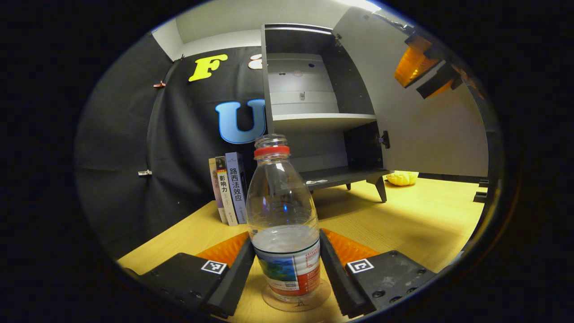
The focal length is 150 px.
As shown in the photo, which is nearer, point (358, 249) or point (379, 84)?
point (358, 249)

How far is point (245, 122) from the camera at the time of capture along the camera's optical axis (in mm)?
765

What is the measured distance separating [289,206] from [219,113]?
0.830 m

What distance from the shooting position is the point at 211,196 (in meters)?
0.728

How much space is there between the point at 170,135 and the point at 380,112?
1059mm

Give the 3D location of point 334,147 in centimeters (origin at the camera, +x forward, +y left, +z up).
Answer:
(62.6, -22.2, 7.7)

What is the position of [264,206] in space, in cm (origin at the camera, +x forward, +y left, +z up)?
(9.7, 1.5, -3.5)

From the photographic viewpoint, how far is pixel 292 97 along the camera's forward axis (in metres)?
0.623

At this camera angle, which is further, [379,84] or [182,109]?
[182,109]

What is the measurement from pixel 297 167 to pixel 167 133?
2.701 ft

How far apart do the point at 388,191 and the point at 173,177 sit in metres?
1.127

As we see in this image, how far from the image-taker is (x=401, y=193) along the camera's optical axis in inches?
17.06

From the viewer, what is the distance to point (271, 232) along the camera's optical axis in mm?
91

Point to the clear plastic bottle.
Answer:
[283,216]

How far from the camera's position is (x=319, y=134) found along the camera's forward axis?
2.025ft

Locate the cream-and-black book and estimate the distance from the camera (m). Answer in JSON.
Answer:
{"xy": [224, 190], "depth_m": 0.386}

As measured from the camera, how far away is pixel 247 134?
76.2cm

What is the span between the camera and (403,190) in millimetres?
449

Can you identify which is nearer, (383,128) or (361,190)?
(383,128)
